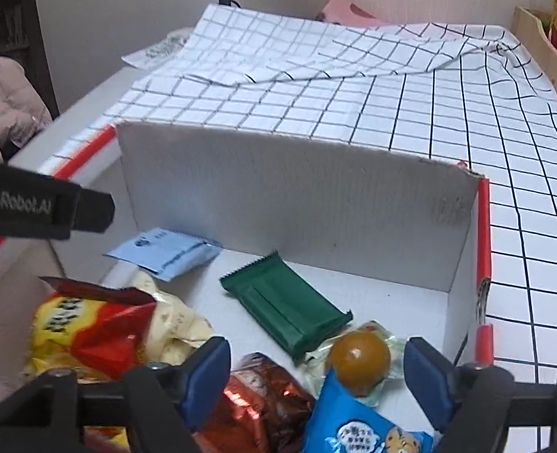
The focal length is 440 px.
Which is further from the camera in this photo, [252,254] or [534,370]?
[252,254]

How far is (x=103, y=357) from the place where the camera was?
0.724ft

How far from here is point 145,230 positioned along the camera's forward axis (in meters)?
0.39

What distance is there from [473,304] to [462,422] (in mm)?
151

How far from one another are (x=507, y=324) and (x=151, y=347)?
0.25 meters

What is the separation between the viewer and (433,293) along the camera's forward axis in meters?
0.32

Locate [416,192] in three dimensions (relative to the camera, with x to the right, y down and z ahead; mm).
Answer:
(90, -23, 282)

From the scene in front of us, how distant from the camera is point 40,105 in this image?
3.221 feet

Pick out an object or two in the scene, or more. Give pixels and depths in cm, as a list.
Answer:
- shiny red wrapper (263, 405): 19.5 cm
- pale wrapper (176, 320): 27.5 cm
- light blue packet (164, 250): 32.2 cm
- cardboard box (303, 200): 31.6 cm
- blue bag (358, 439): 19.1 cm
- green packet (282, 305): 30.6 cm

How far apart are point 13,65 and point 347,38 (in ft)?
2.68

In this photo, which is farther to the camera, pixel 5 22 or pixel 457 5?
pixel 5 22

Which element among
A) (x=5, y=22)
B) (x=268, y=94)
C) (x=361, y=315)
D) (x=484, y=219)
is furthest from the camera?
(x=5, y=22)

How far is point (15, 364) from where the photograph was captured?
0.25 meters

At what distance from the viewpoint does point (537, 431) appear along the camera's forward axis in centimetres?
22.3

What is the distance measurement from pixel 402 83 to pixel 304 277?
0.45 metres

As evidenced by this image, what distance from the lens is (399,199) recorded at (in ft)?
0.95

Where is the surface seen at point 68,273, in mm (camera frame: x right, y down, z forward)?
(-157, 34, 305)

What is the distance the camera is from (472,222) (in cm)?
26.3
